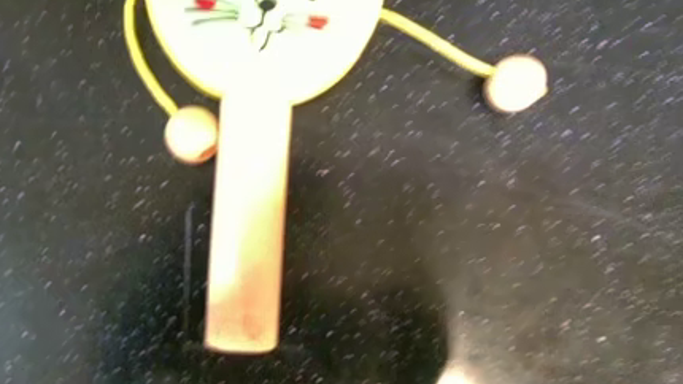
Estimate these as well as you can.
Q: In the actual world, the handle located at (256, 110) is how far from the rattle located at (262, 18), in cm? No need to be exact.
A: 2 cm
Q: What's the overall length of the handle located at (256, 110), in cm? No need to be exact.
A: 6 cm
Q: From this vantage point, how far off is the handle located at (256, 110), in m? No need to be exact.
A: 0.11 m
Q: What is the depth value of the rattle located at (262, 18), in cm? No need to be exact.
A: 11 cm
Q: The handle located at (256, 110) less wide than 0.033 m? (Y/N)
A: Y
